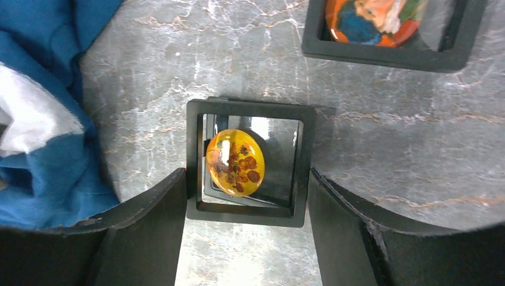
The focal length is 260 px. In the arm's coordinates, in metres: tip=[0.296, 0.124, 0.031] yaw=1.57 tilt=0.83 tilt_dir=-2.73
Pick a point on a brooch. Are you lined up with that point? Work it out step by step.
Brooch: pixel (236, 162)
Where the gripper would land, going straight down: (257, 167)
Offset right in the picture ≈ -0.013 m
Offset up in the picture ≈ 0.003 m
Picture right, in the arm's axes = (cos(yaw), sin(yaw)) = (cos(1.57), sin(1.57)) = (0.001, 1.000)
Picture up, in the arm's axes = (-sin(yaw), cos(yaw)) = (-1.000, 0.001)
Move = offset right * picture right + offset up * picture up = -0.013 * (0.001, 1.000) + 0.003 * (-1.000, 0.001) = (-0.003, -0.013) m
Goal = tip + move = (0.296, 0.124) + (-0.003, -0.013) = (0.293, 0.111) m
Length of the move = sqrt((-0.003)^2 + (-0.013)^2) = 0.013 m
Lined up (within 0.02 m)? 0.013 < 0.02, so yes
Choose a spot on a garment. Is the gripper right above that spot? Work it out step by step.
Garment: pixel (47, 149)
Where the gripper would land, going straight down: (257, 167)
Offset right in the picture ≈ -0.140 m
Offset up in the picture ≈ 0.009 m
Picture right, in the arm's axes = (cos(yaw), sin(yaw)) = (cos(1.57), sin(1.57)) = (0.001, 1.000)
Picture up, in the arm's axes = (-sin(yaw), cos(yaw)) = (-1.000, 0.001)
Move = offset right * picture right + offset up * picture up = -0.140 * (0.001, 1.000) + 0.009 * (-1.000, 0.001) = (-0.009, -0.140) m
Goal = tip + move = (0.296, 0.124) + (-0.009, -0.140) = (0.287, -0.016) m
Length of the move = sqrt((-0.009)^2 + (-0.140)^2) = 0.140 m
Lined up (within 0.02 m)? 0.140 >= 0.02, so no
